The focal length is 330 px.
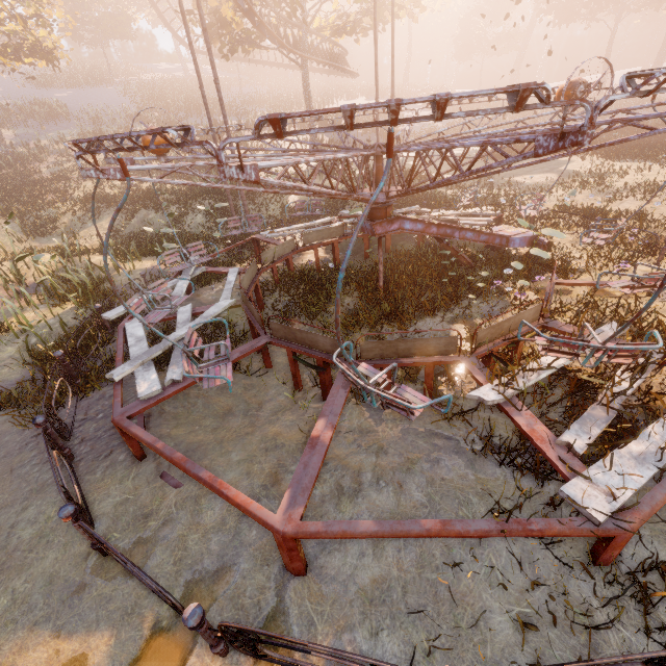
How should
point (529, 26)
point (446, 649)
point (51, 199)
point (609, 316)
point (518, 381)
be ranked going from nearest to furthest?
point (446, 649), point (518, 381), point (609, 316), point (51, 199), point (529, 26)

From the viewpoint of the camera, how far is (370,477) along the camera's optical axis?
452cm

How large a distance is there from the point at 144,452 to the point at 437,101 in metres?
5.82

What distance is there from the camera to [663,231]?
33.8ft

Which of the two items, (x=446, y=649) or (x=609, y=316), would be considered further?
(x=609, y=316)

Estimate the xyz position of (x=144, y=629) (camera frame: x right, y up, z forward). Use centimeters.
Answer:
(-196, -306, 345)

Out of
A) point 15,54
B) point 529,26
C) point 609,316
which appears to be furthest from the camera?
point 529,26

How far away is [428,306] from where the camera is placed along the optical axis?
24.2 ft

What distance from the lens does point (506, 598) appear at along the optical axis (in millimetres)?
3303

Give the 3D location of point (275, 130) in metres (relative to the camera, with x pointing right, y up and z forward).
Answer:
(-0.40, 1.42, 2.33)

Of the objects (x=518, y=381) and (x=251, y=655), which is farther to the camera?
(x=518, y=381)

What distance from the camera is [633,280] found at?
5426 mm

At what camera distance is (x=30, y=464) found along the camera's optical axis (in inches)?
211

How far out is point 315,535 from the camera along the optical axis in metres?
3.21

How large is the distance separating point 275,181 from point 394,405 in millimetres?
2524

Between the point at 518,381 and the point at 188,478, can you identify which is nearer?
the point at 518,381

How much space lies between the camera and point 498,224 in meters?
11.5

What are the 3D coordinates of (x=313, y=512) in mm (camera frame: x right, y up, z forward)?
(-246, -2295, 4258)

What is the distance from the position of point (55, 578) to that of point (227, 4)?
87.5ft

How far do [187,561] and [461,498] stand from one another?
11.0 ft

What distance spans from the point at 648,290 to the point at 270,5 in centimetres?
2658

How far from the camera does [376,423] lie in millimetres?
5543

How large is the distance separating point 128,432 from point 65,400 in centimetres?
332
